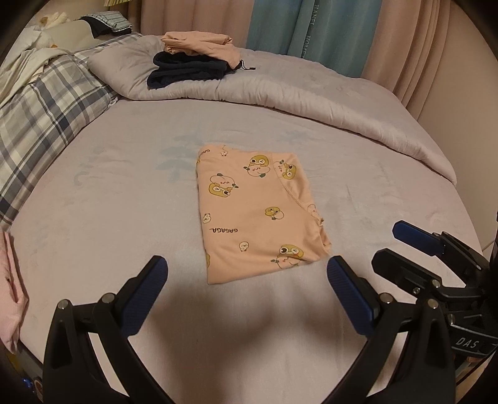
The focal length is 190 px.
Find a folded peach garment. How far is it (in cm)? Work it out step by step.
Position in the image: (258, 211)
Edges: (199, 216), (313, 203)
Apparent span = sqrt((313 - 199)^2 + (216 - 203)^2) = 115 px
Real span: about 12.9 cm
Depth = focal length * real span / apparent span = 190 * 12.9 / 115 = 21.3 cm
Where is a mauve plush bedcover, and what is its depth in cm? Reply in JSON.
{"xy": [103, 199], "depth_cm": 21.0}
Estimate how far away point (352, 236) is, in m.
0.224
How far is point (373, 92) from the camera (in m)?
0.580
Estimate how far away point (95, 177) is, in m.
0.228
